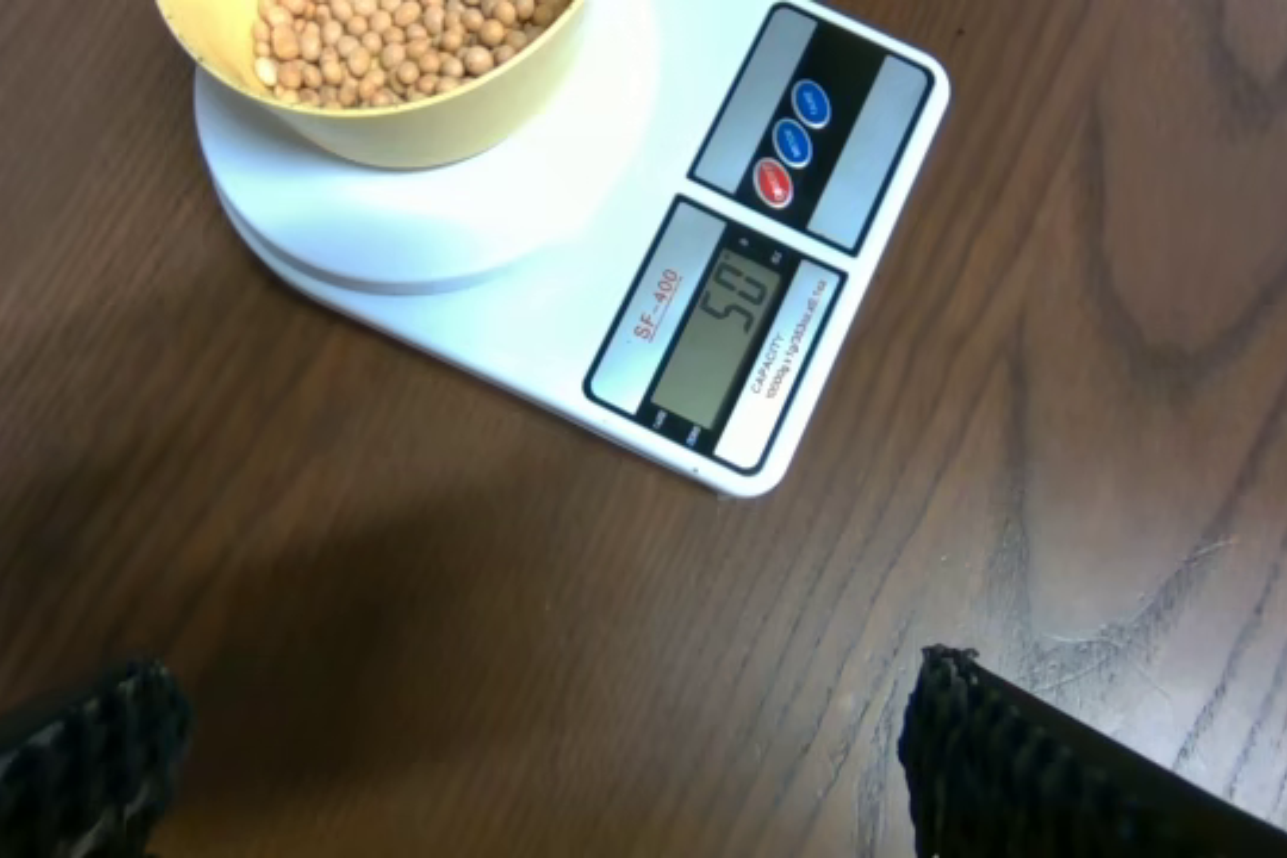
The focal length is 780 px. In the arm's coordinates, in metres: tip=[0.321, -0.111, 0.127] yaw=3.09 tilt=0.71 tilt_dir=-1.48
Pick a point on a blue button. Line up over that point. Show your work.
Blue button: pixel (813, 106)
Going straight down, the gripper lands at: (600, 659)
Gap right in the picture: about 0.067 m
Gap up in the picture: about 0.163 m
Picture right, in the arm's axes = (cos(yaw), sin(yaw)) = (cos(3.09), sin(3.09)) = (-0.999, 0.052)
Picture up, in the arm's axes = (-sin(yaw), cos(yaw)) = (-0.052, -0.999)
Move = gap right * picture right + gap up * picture up = 0.067 * (-0.999, 0.052) + 0.163 * (-0.052, -0.999) = (-0.075, -0.159) m
Target = tip + move = (0.321, -0.111) + (-0.075, -0.159) = (0.246, -0.270) m
Length of the move = sqrt((-0.075)^2 + (-0.159)^2) = 0.176 m
Lined up already (within 0.02 m)? 0.176 >= 0.02, so no
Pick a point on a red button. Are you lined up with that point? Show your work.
Red button: pixel (771, 177)
Going straight down, the gripper lands at: (600, 659)
Gap right in the picture: about 0.052 m
Gap up in the picture: about 0.139 m
Picture right, in the arm's axes = (cos(yaw), sin(yaw)) = (cos(3.09), sin(3.09)) = (-0.999, 0.052)
Picture up, in the arm's axes = (-sin(yaw), cos(yaw)) = (-0.052, -0.999)
Move = gap right * picture right + gap up * picture up = 0.052 * (-0.999, 0.052) + 0.139 * (-0.052, -0.999) = (-0.059, -0.136) m
Target = tip + move = (0.321, -0.111) + (-0.059, -0.136) = (0.262, -0.247) m
Length of the move = sqrt((-0.059)^2 + (-0.136)^2) = 0.148 m
Lined up (within 0.02 m)? 0.148 >= 0.02, so no
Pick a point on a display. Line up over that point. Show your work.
Display: pixel (732, 301)
Going straight down, the gripper lands at: (600, 659)
Gap right in the picture: about 0.040 m
Gap up in the picture: about 0.100 m
Picture right, in the arm's axes = (cos(yaw), sin(yaw)) = (cos(3.09), sin(3.09)) = (-0.999, 0.052)
Picture up, in the arm's axes = (-sin(yaw), cos(yaw)) = (-0.052, -0.999)
Move = gap right * picture right + gap up * picture up = 0.040 * (-0.999, 0.052) + 0.100 * (-0.052, -0.999) = (-0.045, -0.098) m
Target = tip + move = (0.321, -0.111) + (-0.045, -0.098) = (0.276, -0.209) m
Length of the move = sqrt((-0.045)^2 + (-0.098)^2) = 0.108 m
Lined up already (within 0.02 m)? 0.108 >= 0.02, so no
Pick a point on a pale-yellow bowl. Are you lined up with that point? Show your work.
Pale-yellow bowl: pixel (432, 132)
Going straight down, the gripper lands at: (600, 659)
Gap right in the picture: about -0.038 m
Gap up in the picture: about 0.128 m
Picture right, in the arm's axes = (cos(yaw), sin(yaw)) = (cos(3.09), sin(3.09)) = (-0.999, 0.052)
Picture up, in the arm's axes = (-sin(yaw), cos(yaw)) = (-0.052, -0.999)
Move = gap right * picture right + gap up * picture up = -0.038 * (-0.999, 0.052) + 0.128 * (-0.052, -0.999) = (0.031, -0.130) m
Target = tip + move = (0.321, -0.111) + (0.031, -0.130) = (0.352, -0.241) m
Length of the move = sqrt(0.031^2 + (-0.130)^2) = 0.134 m
Lined up (within 0.02 m)? 0.134 >= 0.02, so no
